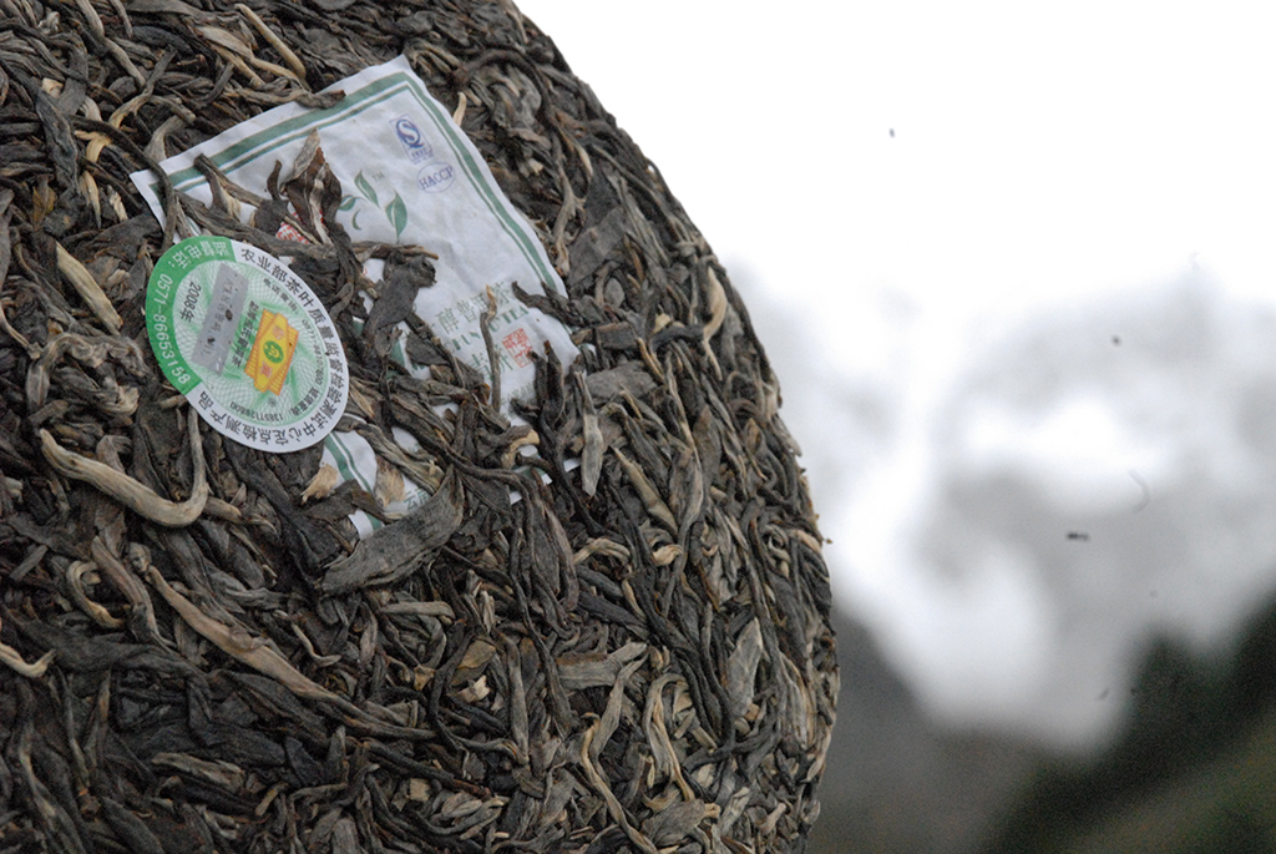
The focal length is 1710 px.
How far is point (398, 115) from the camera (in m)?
0.269
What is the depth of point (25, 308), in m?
0.232
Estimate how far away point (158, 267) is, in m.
0.239
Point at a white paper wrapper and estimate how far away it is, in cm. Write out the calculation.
Pixel: (415, 210)
Edges: (300, 106), (533, 378)
Size in the image = √((533 − 300)² + (378 − 106)²) = 358 px
Real size ≈ 5.6 cm
Depth = focal length × real size / size in the image = 1710 × 5.6 / 358 = 26.7 cm
